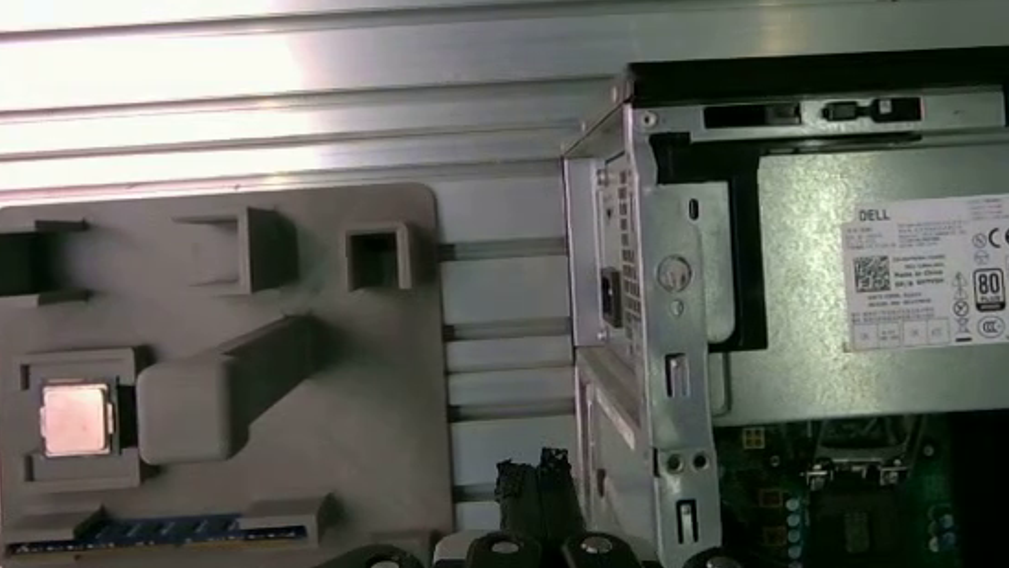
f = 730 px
[request] Is the cpu more than 80 mm in width? Return a boolean.
[reply] False
[request] In this picture, how far from the camera is the cpu (mm)?
[reply] 338 mm.
